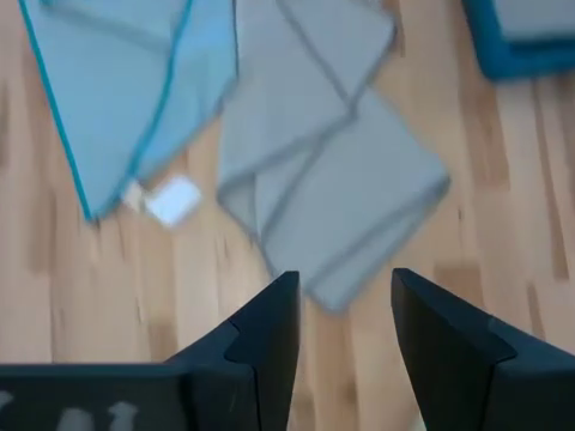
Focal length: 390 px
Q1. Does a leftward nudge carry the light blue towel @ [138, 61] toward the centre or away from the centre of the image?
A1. away from the centre

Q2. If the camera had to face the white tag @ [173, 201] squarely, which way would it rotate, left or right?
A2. left

